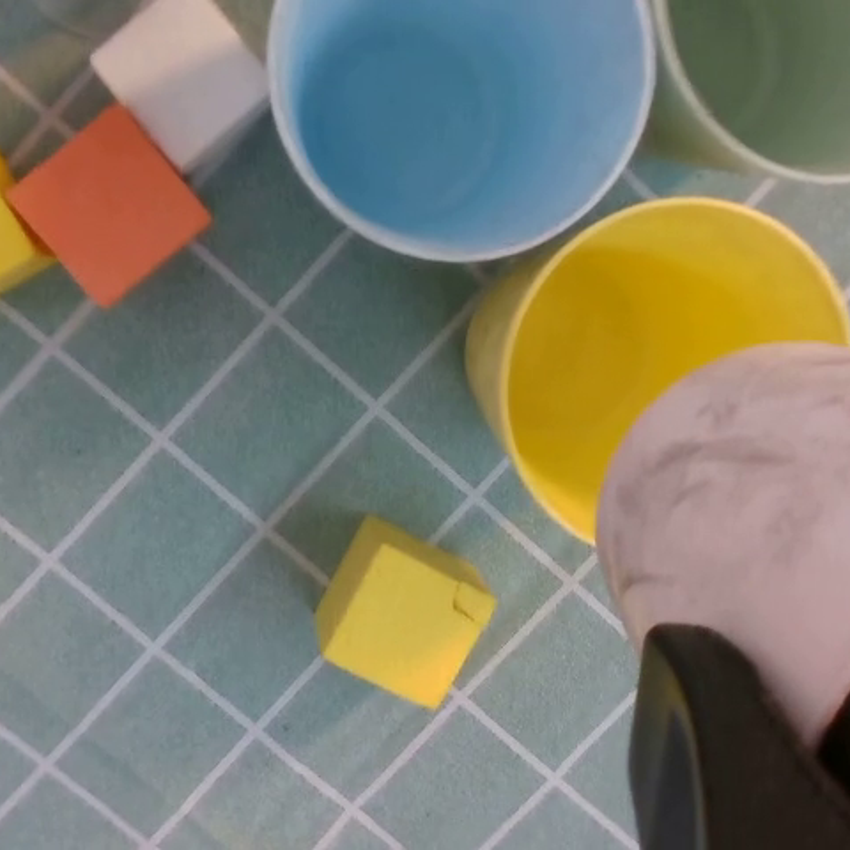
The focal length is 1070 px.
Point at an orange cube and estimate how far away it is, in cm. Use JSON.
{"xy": [107, 204], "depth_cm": 26.3}
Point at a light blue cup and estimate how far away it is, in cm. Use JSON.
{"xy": [463, 108], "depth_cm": 30.1}
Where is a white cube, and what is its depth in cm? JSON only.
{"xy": [185, 77], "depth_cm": 26.8}
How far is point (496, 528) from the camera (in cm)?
32.0
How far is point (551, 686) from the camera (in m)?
0.328
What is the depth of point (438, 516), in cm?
31.8
